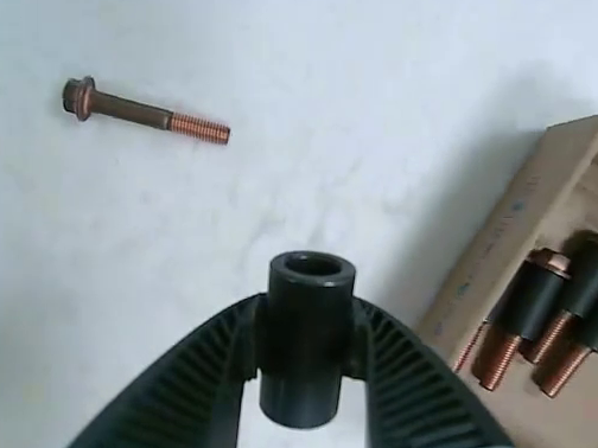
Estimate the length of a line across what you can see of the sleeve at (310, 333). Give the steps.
Physical size ≈ 4.3 cm
Opposite edges: (310, 251), (310, 428)
Apparent size = 428 - 251 = 177 px
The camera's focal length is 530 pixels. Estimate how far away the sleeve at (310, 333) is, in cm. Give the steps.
Distance from the camera = focal length × physical size / apparent size = 530 × 4.3 / 177 = 12.9 cm
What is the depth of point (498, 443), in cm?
8.4
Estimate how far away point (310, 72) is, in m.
0.249
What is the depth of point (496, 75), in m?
0.254
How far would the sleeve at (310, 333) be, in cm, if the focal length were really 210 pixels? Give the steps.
Distance from the camera = focal length × physical size / apparent size = 210 × 4.3 / 177 = 5.1 cm
